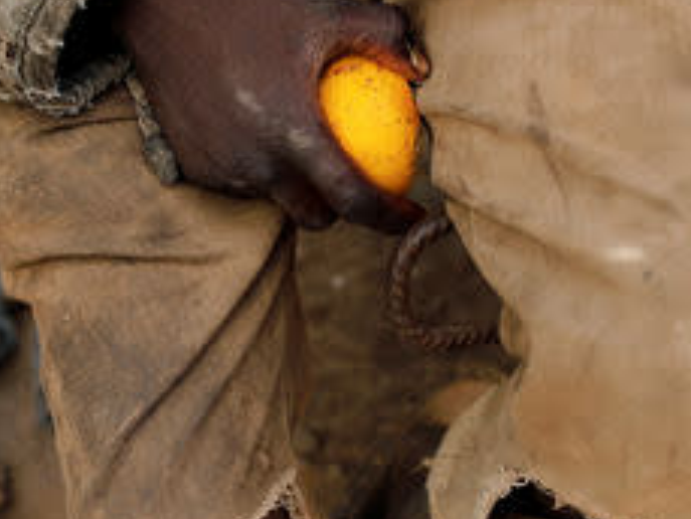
the peeled orange depth estimate ... 65.1 centimetres
